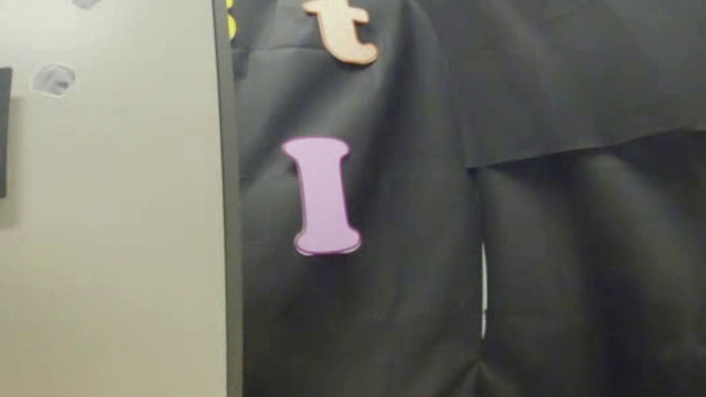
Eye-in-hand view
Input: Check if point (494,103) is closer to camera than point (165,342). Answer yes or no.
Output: No
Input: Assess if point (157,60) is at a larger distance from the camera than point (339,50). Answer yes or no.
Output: No
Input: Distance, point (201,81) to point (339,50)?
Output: My estimate is 0.787 m.
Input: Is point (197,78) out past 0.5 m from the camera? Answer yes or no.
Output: No
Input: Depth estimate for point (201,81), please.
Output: Looks like 0.412 m.
